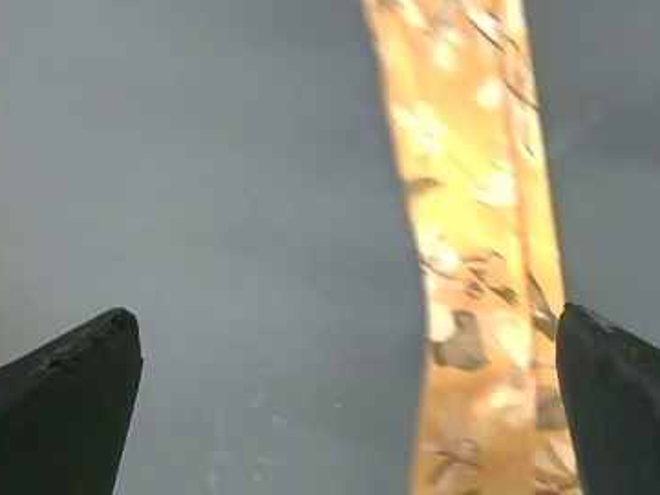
Give me the depth of the point at (266, 53). approximately 214 millimetres
Give me the depth of the point at (607, 187). approximately 186 millimetres
Give me the depth of the point at (591, 362). approximately 127 millimetres
